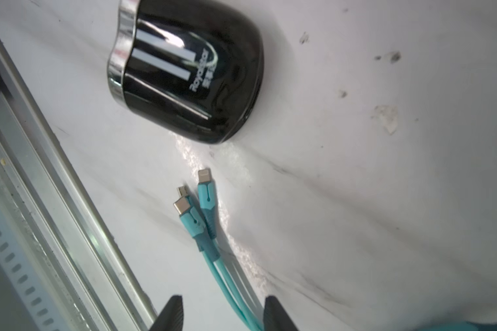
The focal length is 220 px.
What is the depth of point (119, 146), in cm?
14.3
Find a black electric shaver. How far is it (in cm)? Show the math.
Pixel: (185, 70)
Edge pixels: (111, 52), (261, 81)
Span in pixels = √((261 - 111)² + (81 - 52)²) = 153 px
Actual span ≈ 6.6 cm
Distance from the camera = focal length · actual span / span in pixels = 220 · 6.6 / 153 = 9.5 cm
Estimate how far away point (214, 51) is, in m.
0.09
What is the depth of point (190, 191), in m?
0.14
